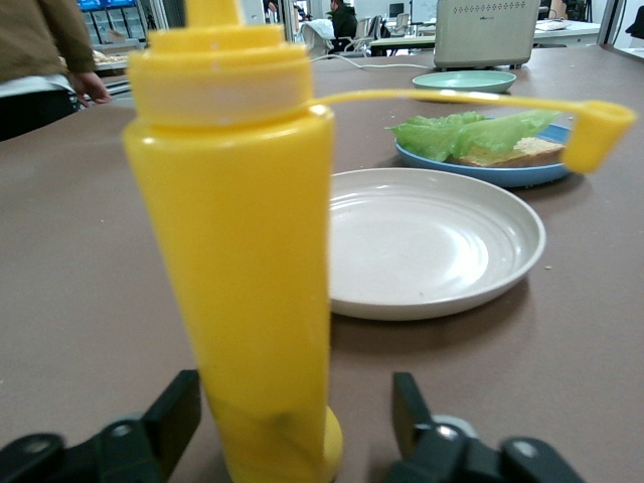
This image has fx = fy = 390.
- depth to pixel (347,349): 20cm.
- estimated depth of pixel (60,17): 95cm.
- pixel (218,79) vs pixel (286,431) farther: Pixel (286,431).
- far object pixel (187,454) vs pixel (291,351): Pixel (187,454).
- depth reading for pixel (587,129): 22cm.
